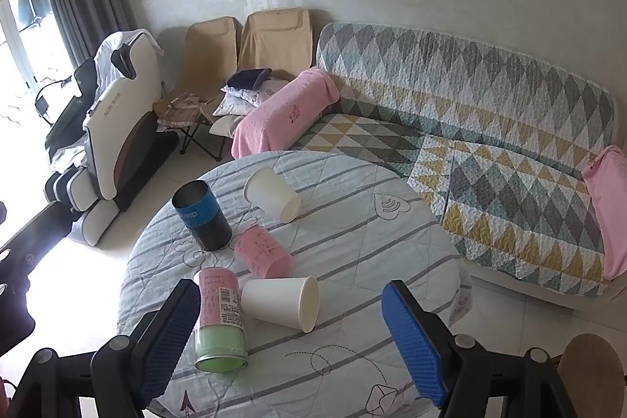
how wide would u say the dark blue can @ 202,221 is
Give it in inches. It measures about 2.4 in.
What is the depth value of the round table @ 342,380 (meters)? 0.303 m from the camera.
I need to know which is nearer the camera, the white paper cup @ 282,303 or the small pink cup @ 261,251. The white paper cup is closest.
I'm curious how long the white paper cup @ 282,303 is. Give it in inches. Best guess, 4.0 in.
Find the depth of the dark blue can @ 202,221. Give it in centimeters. Maybe 42.5 cm.
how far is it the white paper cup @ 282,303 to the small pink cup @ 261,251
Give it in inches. roughly 3.4 in
